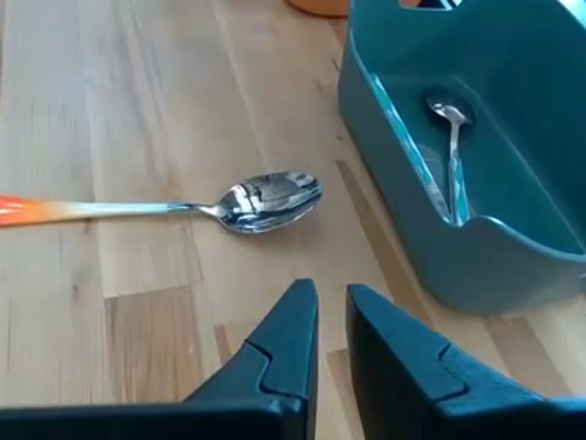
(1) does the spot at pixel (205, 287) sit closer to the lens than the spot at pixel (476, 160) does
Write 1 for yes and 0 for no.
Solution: 1
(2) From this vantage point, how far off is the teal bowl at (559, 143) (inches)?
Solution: Looks like 11.8 in.
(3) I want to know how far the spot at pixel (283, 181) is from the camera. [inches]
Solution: Estimated at 9.7 in.
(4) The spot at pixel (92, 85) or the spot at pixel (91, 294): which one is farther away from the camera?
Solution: The spot at pixel (92, 85) is further away.
